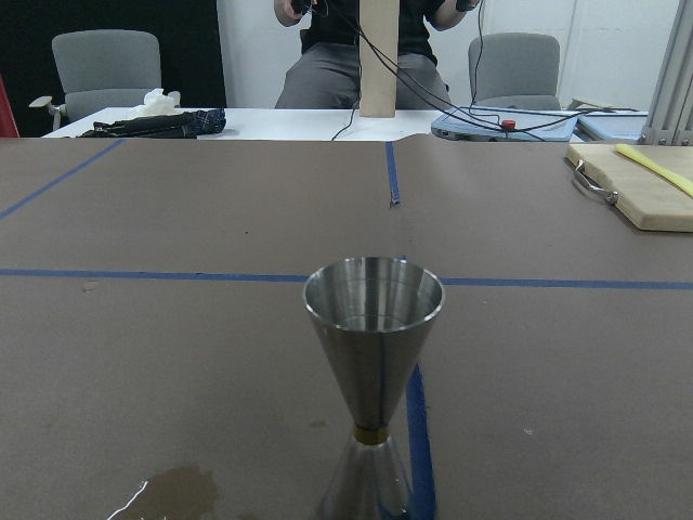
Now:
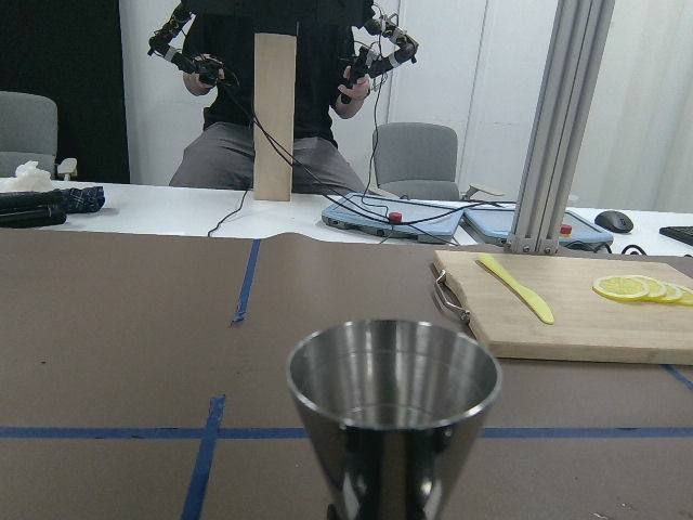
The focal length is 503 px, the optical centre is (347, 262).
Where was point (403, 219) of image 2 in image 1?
[517, 126]
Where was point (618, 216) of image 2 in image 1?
out of view
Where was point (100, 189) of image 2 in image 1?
[221, 110]
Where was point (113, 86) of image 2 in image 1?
[208, 16]
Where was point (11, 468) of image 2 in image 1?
[255, 299]
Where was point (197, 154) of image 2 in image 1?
[300, 76]
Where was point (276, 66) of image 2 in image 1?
out of view
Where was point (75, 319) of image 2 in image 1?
[257, 203]
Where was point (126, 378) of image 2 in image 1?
[317, 243]
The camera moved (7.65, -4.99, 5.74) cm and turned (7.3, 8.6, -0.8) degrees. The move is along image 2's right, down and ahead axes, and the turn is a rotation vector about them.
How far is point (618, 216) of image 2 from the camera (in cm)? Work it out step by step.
Match in image 1: out of view, so can't triangulate
Depth ≈ 129.4 cm
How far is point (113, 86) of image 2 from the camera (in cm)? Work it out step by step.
Match in image 1: (208, 16)
Lens distortion: small
Corrected for the turn = (208, 16) rotated by (-7.3, -8.6, 0.8) degrees = (136, 78)
Disparity in x = 136 - 113 = 23 px
Pixels from centre = 136 - 347 = -211 px
Depth = (focal length × move right - pixels from centre × move ahead) / disparity = (503 × 7.65 - (-211) × 5.74) / 23 = (3847.95 - (-1211.14)) / 23 = 5059.09 / 23 = 220.0 cm
